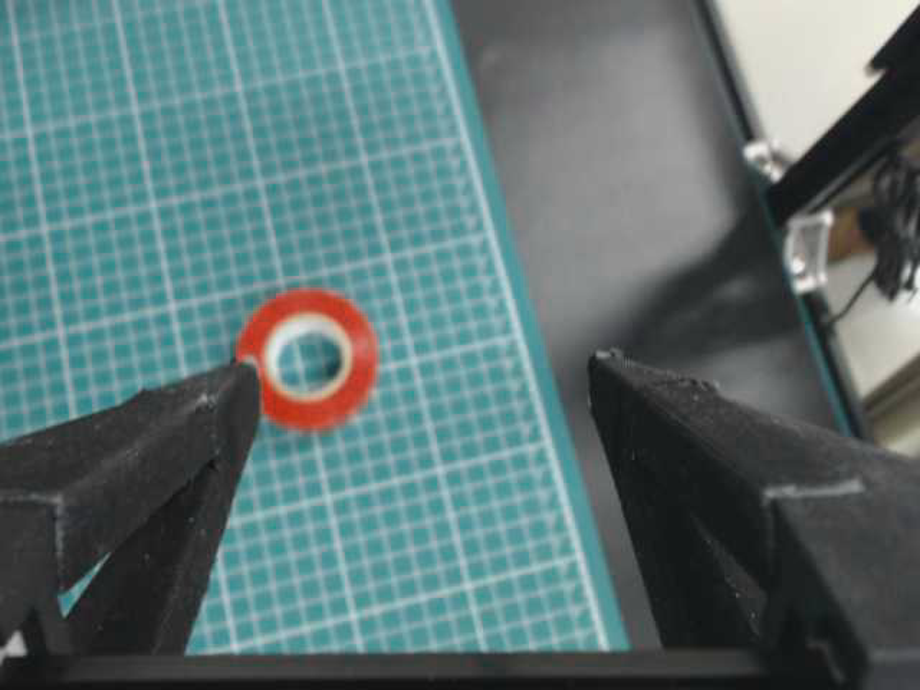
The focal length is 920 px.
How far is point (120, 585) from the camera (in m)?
0.13
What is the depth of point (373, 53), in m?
0.46
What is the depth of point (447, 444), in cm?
41.0
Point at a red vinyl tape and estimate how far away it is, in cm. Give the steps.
Pixel: (292, 315)
Opposite edges: (280, 295), (343, 420)
Size in the image = sqrt((343 - 280)^2 + (420 - 295)^2) = 140 px
Actual size ≈ 6.4 cm
Depth = focal length * actual size / size in the image = 920 * 6.4 / 140 = 42.1 cm
